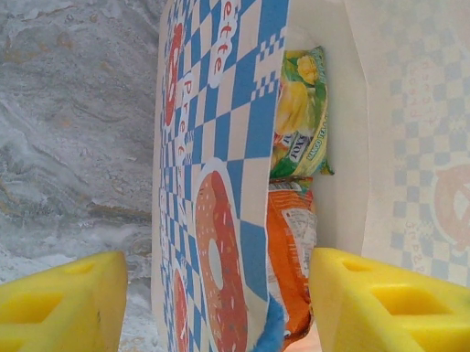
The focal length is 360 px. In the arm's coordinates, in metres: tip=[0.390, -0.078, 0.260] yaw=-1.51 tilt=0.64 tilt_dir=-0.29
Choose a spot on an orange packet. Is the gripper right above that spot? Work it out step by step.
Orange packet: at (291, 224)
Spot straight below the gripper: (150, 211)
Offset right in the picture ≈ 0.116 m
Offset up in the picture ≈ -0.010 m
Picture right, in the arm's axes = (cos(yaw), sin(yaw)) = (cos(-1.51), sin(-1.51)) = (0.061, -0.998)
Picture up, in the arm's axes = (-sin(yaw), cos(yaw)) = (0.998, 0.061)
Move = offset right × picture right + offset up × picture up = 0.116 × (0.061, -0.998) + (-0.010) × (0.998, 0.061) = (-0.003, -0.116) m
New position = tip + move = (0.390, -0.078) + (-0.003, -0.116) = (0.387, -0.194) m
Length of the move = √((-0.003)² + (-0.116)²) = 0.116 m
Lined up (within 0.02 m)? 0.116 ≥ 0.02, so no
